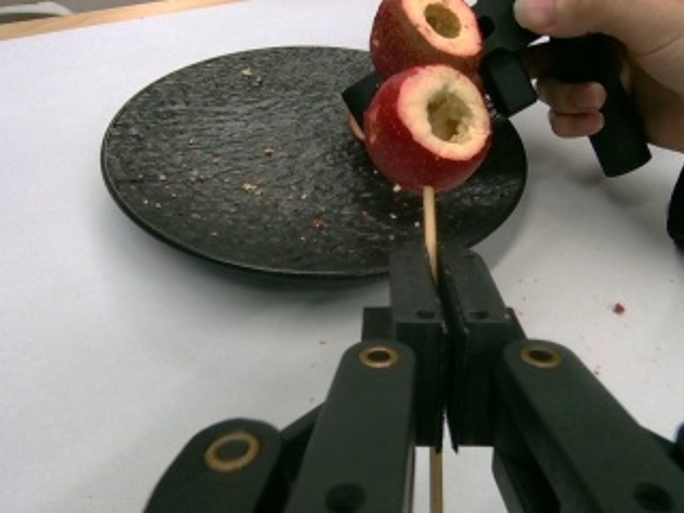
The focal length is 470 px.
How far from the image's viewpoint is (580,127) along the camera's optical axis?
219mm

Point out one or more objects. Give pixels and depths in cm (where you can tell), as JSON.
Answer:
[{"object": "thin wooden stick", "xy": [428, 219]}, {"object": "black plate", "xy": [253, 161], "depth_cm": 24.1}]

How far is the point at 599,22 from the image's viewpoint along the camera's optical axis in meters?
0.174

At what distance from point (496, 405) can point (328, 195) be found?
0.163 metres

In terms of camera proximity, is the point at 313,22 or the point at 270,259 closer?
the point at 270,259

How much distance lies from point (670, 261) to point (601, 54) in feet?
0.343

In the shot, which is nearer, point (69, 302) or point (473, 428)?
point (473, 428)

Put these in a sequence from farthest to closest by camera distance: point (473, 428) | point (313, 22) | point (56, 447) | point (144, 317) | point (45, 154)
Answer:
point (313, 22) → point (45, 154) → point (144, 317) → point (56, 447) → point (473, 428)

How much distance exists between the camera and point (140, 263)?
204 millimetres

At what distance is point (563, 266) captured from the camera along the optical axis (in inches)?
8.22

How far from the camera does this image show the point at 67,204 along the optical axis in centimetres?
23.0

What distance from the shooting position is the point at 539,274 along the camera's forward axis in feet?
0.673

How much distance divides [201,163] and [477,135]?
0.527 feet

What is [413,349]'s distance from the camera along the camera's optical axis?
7.7 centimetres

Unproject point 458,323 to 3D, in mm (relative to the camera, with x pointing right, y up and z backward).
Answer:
(20, -11, -78)

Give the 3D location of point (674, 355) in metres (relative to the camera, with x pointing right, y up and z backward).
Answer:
(0.134, -0.040, -0.174)

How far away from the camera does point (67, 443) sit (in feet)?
0.495

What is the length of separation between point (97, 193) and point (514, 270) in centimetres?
20.3
